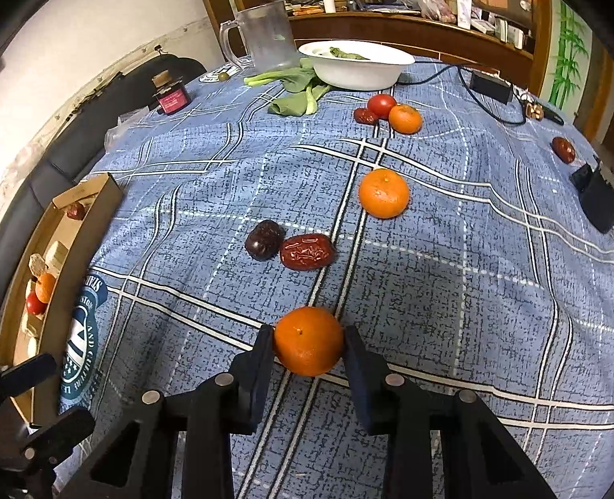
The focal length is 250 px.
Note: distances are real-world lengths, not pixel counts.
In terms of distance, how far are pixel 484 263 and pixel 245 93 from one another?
39.5 cm

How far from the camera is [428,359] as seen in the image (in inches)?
4.25

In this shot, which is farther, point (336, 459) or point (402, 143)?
point (402, 143)

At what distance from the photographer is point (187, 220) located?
19.3 cm

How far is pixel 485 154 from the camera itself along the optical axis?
158 mm

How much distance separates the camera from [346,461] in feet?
0.284

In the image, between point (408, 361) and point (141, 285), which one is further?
point (141, 285)

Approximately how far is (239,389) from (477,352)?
120mm

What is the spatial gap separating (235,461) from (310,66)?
0.467 meters

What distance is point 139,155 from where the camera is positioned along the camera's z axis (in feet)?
0.928

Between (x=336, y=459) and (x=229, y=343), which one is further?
(x=229, y=343)

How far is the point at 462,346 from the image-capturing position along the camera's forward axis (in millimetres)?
108

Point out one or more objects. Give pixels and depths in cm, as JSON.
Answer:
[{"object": "blue tablecloth", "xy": [451, 312], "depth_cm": 11.9}, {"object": "mandarin", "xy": [309, 340], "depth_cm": 10.1}, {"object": "blue checked cloth", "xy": [451, 280], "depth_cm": 12.9}, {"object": "tomato", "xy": [381, 105], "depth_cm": 21.4}, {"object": "dark date", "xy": [264, 240], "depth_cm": 15.0}, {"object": "white bowl", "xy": [356, 70], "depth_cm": 22.9}]

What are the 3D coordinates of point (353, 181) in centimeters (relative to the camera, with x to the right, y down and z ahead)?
(3.6, -5.2, 18.3)

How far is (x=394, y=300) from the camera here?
13.0 cm

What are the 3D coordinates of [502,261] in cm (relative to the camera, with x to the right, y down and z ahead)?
(11.6, 0.5, 11.3)

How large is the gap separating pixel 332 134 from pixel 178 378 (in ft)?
0.773

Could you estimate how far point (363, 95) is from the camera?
0.262 meters
